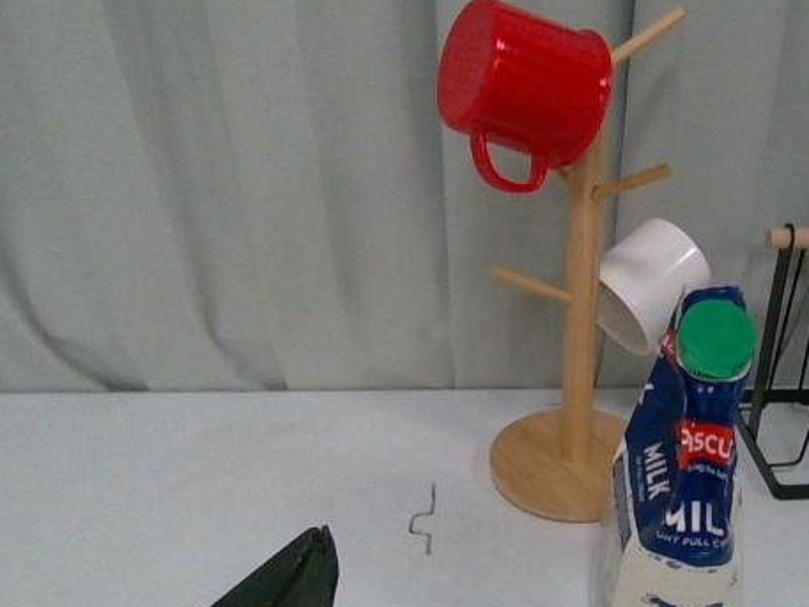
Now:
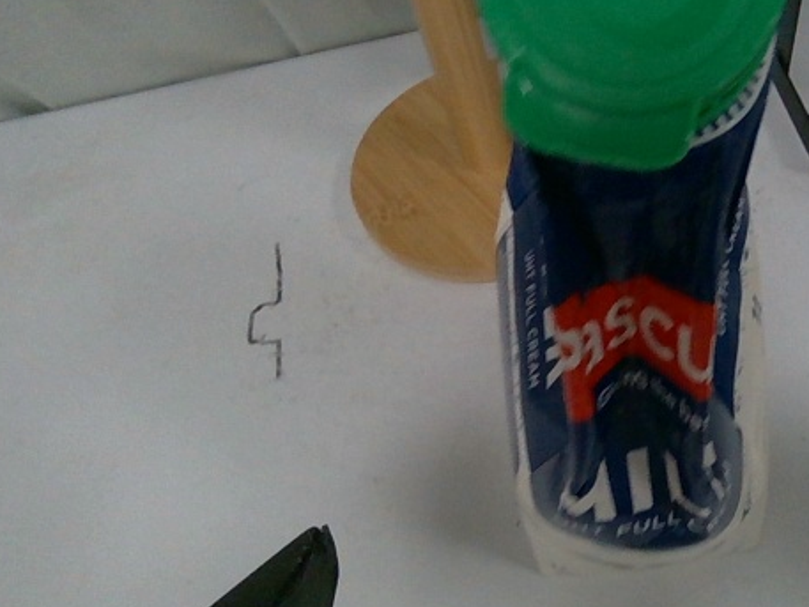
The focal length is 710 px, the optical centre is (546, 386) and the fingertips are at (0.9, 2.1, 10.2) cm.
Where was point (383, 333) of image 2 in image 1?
[500, 540]
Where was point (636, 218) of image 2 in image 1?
[709, 399]
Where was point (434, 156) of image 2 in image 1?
[543, 451]
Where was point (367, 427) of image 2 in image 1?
[485, 588]
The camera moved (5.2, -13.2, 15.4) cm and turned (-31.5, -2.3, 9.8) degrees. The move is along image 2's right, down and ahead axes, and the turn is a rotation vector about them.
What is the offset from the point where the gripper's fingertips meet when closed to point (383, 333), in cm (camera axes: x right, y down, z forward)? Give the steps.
Same point in image 1: (500, 540)
Lens distortion: small
Without the rotation = (500, 540) rotated by (31.5, 2.3, -9.8) degrees = (521, 143)
Disparity in y = 143 - 333 = -190 px
Pixels from centre = 143 - 386 = -243 px
Depth = (focal length * move down - pixels from centre * move ahead) / disparity = (710 * (-13.2) - (-243) * 15.4) / (-190) = (-9372 - (-3742.2)) / (-190) = -5629.8 / (-190) = 29.6 cm
Right of the camera = (x - centre x) * depth / focal length = (383 - 546) * 29.6 / 710 = -6.8 cm
Down from the camera = (y - centre y) * depth / focal length = (333 - 386) * 29.6 / 710 = -2.2 cm
Offset = (right, down, depth) - fingertips = (-6.8, -2.2, 29.6) - (0.9, 2.1, 10.2) = (-7.7, -4.3, 19.4) cm
If I closed now, would that point be between the fingertips? no
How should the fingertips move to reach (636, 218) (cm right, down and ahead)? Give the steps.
Same point in image 1: (709, 399)
Lens distortion: small
Without the rotation = (709, 399) rotated by (31.5, 2.3, -9.8) degrees = (733, -71)
Disparity in y = -71 - 218 = -289 px
Pixels from centre = -71 - 386 = -457 px
Depth = (focal length * move down - pixels from centre * move ahead) / disparity = (710 * (-13.2) - (-457) * 15.4) / (-289) = (-9372 - (-7037.8)) / (-289) = -2334.2 / (-289) = 8.1 cm
Right of the camera = (x - centre x) * depth / focal length = (636 - 546) * 8.1 / 710 = 1.0 cm
Down from the camera = (y - centre y) * depth / focal length = (218 - 386) * 8.1 / 710 = -1.9 cm
Offset = (right, down, depth) - fingertips = (1.0, -1.9, 8.1) - (0.9, 2.1, 10.2) = (0.1, -4.0, -2.1) cm
If I closed now, would that point be between the fingertips? no
